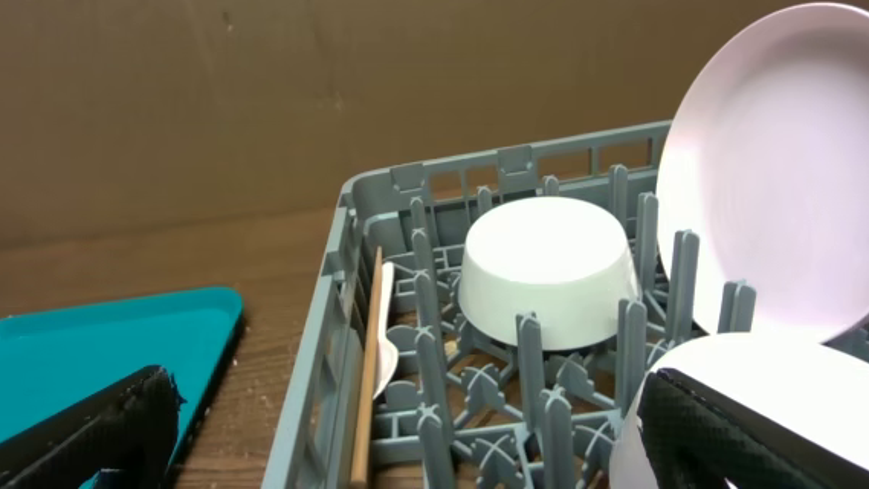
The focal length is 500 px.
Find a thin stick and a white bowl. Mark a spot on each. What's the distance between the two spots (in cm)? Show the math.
Thin stick: at (362, 428), depth ~ 26.6 cm
White bowl: at (545, 254), depth ~ 29.2 cm
Difference across the image ~ 14.0 cm
Depth difference = 29.2 - 26.6 = 2.6 cm
Straight-line distance = sqrt(difference across the image**2 + depth difference**2) = sqrt(14.0**2 + 2.6**2) = 14.2 cm
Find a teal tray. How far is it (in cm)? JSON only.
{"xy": [37, 359], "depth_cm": 45.0}
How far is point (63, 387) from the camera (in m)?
0.406
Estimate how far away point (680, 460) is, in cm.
8.2
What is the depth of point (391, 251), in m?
0.463
